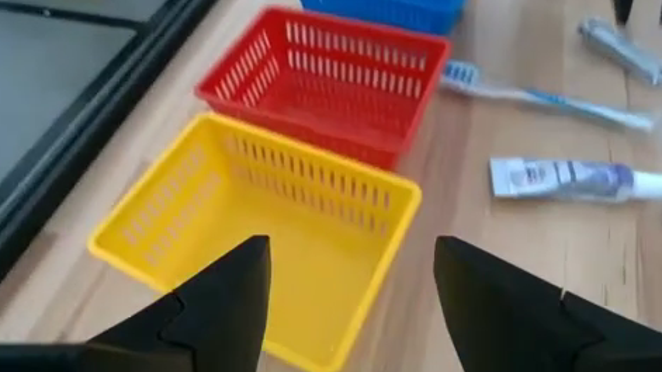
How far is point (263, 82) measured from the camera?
1.214ft

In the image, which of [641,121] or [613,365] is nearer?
[613,365]

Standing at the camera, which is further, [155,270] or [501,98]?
[501,98]

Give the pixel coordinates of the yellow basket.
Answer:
(270,233)

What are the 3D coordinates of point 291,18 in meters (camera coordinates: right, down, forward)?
(-0.032, -0.133, 0.359)

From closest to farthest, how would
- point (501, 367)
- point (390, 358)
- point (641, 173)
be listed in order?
point (501, 367)
point (390, 358)
point (641, 173)

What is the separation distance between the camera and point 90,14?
6.831 feet

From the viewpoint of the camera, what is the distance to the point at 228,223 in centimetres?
30.8

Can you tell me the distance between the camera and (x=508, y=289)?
76 millimetres

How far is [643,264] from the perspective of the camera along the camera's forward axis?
0.912ft

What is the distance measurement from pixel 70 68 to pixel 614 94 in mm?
2023

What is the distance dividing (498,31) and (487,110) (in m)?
0.105

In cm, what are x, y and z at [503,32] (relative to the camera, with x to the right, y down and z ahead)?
(15.7, -14.0, 41.7)

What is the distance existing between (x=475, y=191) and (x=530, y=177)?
1.40 inches

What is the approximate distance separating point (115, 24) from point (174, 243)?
2.092 metres

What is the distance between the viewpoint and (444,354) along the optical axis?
25.3 cm

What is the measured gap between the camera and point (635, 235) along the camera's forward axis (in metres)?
0.289

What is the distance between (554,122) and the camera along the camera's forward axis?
349 millimetres
